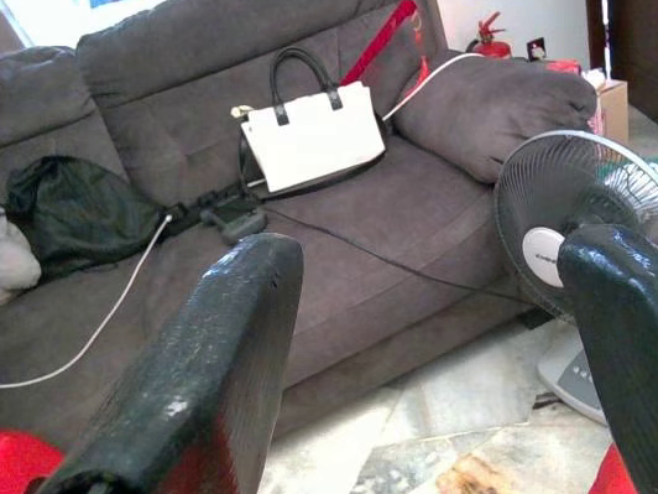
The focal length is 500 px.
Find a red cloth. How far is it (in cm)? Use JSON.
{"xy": [29, 459], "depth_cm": 74.4}
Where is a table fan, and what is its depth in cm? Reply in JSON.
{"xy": [564, 181], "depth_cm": 75.1}
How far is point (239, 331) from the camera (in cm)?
6.6
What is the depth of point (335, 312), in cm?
89.6
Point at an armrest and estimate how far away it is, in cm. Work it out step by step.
Pixel: (485, 105)
Opposite edges: (428, 149), (559, 73)
Size in pixels = √((559 − 428)² + (149 − 73)²) = 151 px
True size ≈ 31.3 cm
Depth = focal length × true size / size in pixels = 500 × 31.3 / 151 = 103.6 cm
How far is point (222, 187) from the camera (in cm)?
120.0
